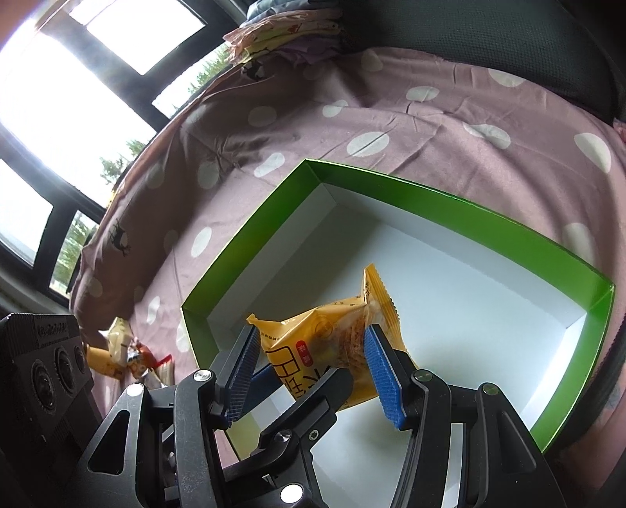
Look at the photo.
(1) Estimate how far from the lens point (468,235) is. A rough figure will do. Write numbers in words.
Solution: one hundred thirty-two millimetres
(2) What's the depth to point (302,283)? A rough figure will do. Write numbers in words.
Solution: two hundred forty-three millimetres
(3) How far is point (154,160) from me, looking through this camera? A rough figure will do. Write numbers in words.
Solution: five hundred two millimetres
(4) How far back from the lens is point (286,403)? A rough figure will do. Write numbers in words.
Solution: one hundred eighty-six millimetres
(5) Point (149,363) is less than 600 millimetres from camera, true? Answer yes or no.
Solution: yes
